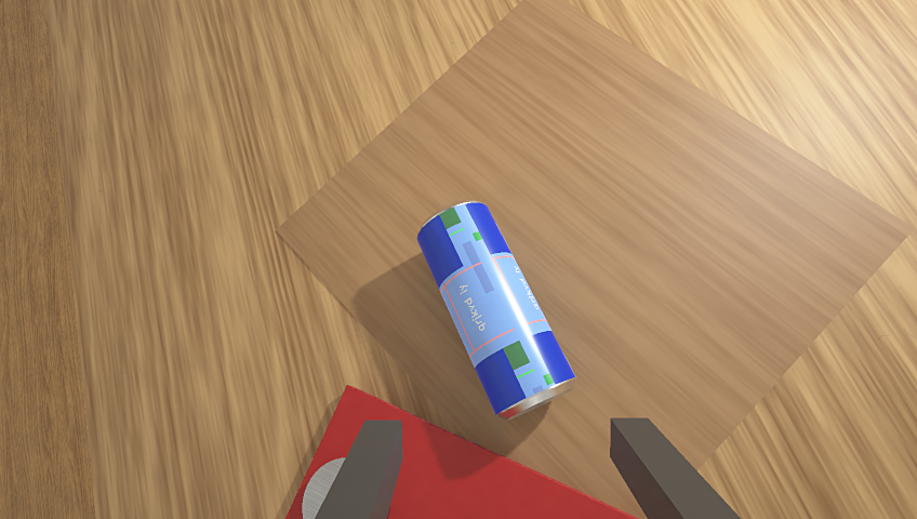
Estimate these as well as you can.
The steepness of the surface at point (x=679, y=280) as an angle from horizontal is 0 deg.
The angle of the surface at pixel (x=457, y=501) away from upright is 90 deg.
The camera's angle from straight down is 20 deg.
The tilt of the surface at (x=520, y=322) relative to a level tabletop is 24 deg.
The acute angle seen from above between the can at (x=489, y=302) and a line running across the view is 66 deg.
